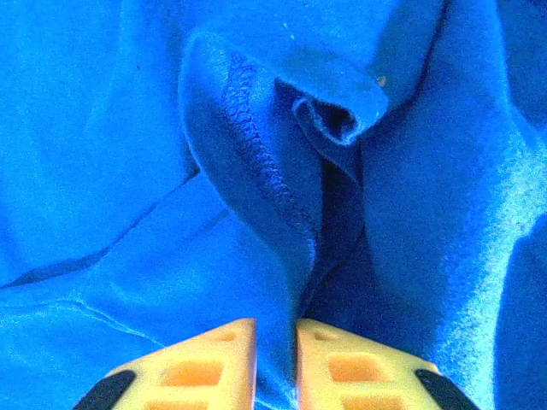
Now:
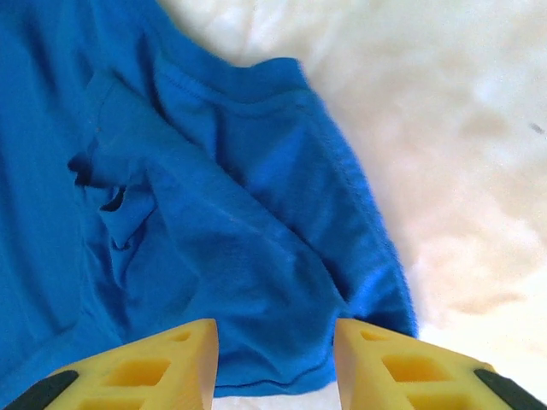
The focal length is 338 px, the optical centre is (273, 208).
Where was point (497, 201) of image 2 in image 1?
out of view
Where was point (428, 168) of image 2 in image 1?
out of view
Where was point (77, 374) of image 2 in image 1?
on the gripper
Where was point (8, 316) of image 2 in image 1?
out of view
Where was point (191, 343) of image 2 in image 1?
on the gripper
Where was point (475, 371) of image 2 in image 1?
on the gripper
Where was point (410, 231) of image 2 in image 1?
out of view
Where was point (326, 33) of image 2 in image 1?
out of view
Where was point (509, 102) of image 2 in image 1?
out of view
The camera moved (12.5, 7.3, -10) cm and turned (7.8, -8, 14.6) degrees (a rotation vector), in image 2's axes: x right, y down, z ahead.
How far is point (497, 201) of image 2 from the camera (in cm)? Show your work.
Same point in image 1: out of view, so can't triangulate
Depth ≈ 11.3 cm
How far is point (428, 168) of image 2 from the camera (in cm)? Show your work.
Same point in image 1: out of view, so can't triangulate
Depth ≈ 12.4 cm
